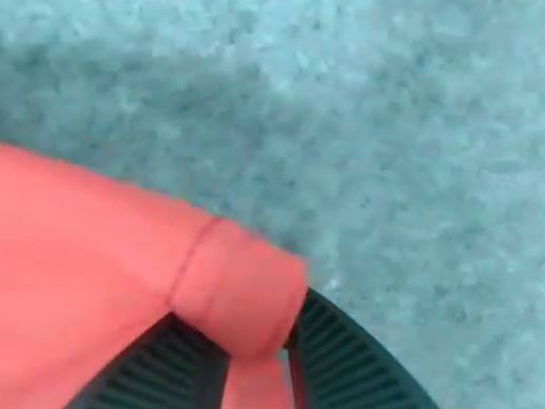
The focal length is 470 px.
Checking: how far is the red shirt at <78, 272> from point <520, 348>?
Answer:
~12.8 cm
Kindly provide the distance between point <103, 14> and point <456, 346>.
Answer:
~13.6 cm
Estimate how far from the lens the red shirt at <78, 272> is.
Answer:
~12.0 cm
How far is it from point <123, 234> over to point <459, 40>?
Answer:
~10.3 cm
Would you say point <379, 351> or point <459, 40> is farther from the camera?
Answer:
Point <459, 40>
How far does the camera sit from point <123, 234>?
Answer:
~11.7 cm
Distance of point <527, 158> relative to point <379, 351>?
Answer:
~7.7 cm
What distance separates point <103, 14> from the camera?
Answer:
~12.6 cm
